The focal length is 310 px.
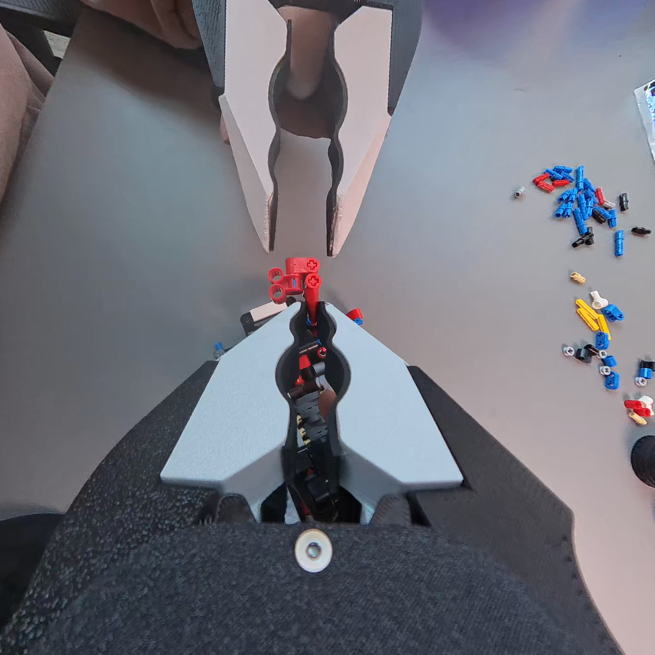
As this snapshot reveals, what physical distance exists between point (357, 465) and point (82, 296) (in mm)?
227

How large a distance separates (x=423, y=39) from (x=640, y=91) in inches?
9.15

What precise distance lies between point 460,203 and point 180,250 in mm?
234

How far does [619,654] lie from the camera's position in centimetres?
4.4

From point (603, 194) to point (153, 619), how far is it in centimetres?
42.6

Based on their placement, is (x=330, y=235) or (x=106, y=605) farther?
(x=330, y=235)

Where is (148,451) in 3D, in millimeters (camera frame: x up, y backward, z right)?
(-28, -67, -40)

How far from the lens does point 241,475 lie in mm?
63

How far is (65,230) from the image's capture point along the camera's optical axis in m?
0.210

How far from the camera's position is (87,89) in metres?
0.228

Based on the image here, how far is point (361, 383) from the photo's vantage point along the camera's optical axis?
0.088 m

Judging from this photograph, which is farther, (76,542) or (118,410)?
(118,410)

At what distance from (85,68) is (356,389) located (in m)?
0.317

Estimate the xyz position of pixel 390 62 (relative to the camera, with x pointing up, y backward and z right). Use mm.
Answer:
(113, -137, 27)

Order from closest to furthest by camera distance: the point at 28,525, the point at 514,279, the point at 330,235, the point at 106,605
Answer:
the point at 106,605 < the point at 330,235 < the point at 28,525 < the point at 514,279

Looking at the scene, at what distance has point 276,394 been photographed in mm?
83

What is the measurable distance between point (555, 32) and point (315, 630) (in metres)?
0.500

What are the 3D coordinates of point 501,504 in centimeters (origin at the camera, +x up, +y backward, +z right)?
(-3.4, -6.0, 3.3)

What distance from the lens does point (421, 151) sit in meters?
0.277

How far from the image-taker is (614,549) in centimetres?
25.5

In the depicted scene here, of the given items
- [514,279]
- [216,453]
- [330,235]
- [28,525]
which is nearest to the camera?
[216,453]

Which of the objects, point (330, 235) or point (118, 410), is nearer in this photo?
point (330, 235)

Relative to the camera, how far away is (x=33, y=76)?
23.6cm
